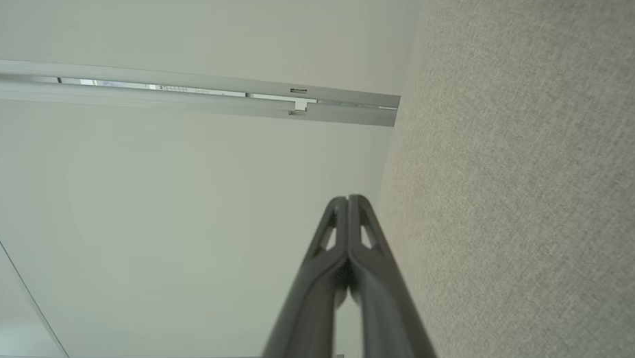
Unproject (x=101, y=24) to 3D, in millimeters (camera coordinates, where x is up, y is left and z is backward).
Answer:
(284, 396, -634)

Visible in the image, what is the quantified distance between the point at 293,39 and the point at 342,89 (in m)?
0.144

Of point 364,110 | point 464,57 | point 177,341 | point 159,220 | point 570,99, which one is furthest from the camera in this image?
point 177,341

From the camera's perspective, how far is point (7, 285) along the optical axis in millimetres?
974

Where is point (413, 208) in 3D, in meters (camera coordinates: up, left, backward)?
(-0.029, -0.094, -0.324)

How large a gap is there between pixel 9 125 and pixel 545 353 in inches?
37.95

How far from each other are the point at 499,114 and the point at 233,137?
0.641m

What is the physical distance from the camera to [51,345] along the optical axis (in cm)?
113.2

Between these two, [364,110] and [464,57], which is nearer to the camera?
[464,57]

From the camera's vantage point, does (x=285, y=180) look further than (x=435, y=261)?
Yes

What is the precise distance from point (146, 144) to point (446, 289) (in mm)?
716

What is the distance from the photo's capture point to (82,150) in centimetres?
76.3

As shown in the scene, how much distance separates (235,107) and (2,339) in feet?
3.747

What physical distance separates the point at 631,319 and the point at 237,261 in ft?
3.084

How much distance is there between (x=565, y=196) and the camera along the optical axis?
151mm

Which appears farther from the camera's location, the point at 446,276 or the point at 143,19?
the point at 143,19

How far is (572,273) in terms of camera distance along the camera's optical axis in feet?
0.475

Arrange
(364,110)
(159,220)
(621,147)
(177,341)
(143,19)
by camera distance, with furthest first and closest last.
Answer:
(177,341), (159,220), (364,110), (143,19), (621,147)

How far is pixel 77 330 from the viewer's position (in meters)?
1.099

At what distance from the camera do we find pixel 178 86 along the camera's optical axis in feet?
2.305

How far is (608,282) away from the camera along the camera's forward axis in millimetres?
129

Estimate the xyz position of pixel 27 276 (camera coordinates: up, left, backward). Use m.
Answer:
(-0.272, 0.804, -0.960)

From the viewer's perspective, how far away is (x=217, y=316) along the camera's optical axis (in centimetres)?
110.0
